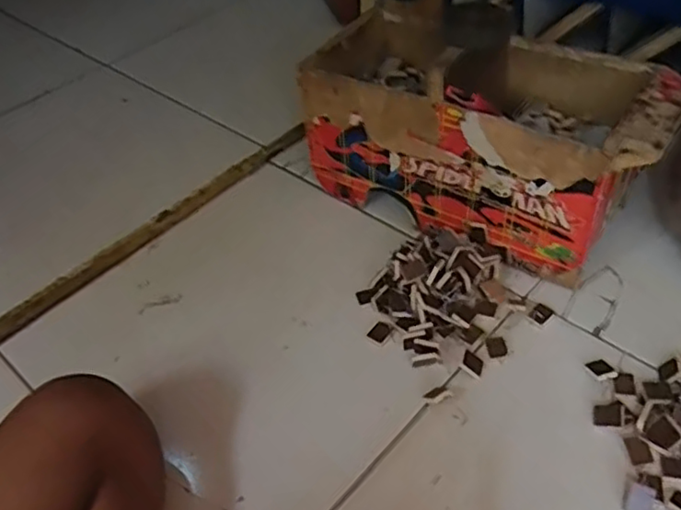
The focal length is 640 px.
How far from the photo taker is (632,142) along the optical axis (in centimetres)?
53.7

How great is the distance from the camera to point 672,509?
49.2 centimetres

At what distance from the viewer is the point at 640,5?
2.994 ft

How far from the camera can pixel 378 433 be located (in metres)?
0.57

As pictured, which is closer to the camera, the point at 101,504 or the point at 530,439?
the point at 101,504

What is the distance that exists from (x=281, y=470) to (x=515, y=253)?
31.7cm

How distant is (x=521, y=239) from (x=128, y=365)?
1.364ft

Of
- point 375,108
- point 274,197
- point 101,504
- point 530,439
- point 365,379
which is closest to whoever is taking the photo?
point 101,504

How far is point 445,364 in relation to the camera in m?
0.60

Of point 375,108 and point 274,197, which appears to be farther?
point 274,197

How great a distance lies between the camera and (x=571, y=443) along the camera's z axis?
0.54 metres

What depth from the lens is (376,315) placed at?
64.5cm

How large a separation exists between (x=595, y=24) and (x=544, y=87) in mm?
246

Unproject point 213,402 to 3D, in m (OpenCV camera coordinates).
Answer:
(-0.119, 0.139, 0.604)

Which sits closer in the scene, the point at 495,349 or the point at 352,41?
the point at 495,349

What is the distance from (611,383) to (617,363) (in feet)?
0.09

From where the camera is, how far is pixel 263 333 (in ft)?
2.12

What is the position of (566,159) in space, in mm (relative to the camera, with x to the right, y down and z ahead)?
(200, -84, 565)

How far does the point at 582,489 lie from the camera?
1.695 feet

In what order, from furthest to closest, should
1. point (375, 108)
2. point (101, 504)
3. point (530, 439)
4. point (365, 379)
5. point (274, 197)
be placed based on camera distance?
point (274, 197) > point (375, 108) > point (365, 379) > point (530, 439) > point (101, 504)

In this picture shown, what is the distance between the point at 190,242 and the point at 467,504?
0.42 meters

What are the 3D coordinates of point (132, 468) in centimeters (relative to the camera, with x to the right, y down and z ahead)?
(-15.7, 16.1, 48.7)

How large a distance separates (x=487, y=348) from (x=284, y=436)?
20.5 cm
